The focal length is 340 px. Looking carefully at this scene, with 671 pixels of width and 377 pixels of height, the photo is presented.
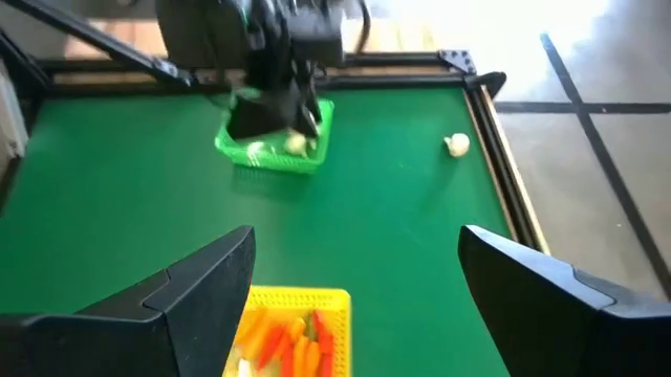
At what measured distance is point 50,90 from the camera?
54.9 centimetres

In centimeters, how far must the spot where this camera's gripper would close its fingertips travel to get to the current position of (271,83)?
25.5

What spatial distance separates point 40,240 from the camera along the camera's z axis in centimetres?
45.0

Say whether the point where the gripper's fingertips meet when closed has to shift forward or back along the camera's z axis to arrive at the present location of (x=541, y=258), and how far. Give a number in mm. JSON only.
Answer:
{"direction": "back", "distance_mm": 27}

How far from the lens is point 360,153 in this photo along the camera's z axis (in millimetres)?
550

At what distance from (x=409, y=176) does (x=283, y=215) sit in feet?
0.671

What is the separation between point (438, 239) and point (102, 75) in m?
0.612

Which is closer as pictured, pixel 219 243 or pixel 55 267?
pixel 219 243

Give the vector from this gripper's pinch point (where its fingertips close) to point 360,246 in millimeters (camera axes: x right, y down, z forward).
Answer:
(27, 63, 369)

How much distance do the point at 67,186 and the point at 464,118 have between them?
2.091 feet

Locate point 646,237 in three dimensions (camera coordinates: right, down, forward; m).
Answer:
(1.385, 0.215, 1.494)

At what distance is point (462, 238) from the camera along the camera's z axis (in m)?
0.109

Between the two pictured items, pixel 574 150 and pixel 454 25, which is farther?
pixel 574 150

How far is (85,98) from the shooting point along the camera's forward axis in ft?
1.849

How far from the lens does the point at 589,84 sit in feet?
6.312

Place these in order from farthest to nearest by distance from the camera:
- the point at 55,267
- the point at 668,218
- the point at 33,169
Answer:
the point at 668,218 > the point at 33,169 > the point at 55,267

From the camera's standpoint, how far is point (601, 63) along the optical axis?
201.3cm

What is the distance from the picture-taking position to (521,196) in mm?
518

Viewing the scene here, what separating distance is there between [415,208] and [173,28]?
0.389m

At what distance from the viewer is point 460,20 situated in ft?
2.349

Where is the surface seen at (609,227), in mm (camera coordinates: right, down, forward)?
(1232, 175, 1505)

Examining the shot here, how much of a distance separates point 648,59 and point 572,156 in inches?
40.27

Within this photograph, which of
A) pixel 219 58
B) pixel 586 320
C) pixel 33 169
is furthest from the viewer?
pixel 33 169

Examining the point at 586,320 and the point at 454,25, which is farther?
the point at 454,25

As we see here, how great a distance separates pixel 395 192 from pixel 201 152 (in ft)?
1.006

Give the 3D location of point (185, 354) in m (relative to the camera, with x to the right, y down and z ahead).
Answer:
(-0.028, 0.031, 0.064)

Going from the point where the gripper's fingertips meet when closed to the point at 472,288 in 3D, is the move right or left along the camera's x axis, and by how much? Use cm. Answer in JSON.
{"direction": "right", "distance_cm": 3.1}
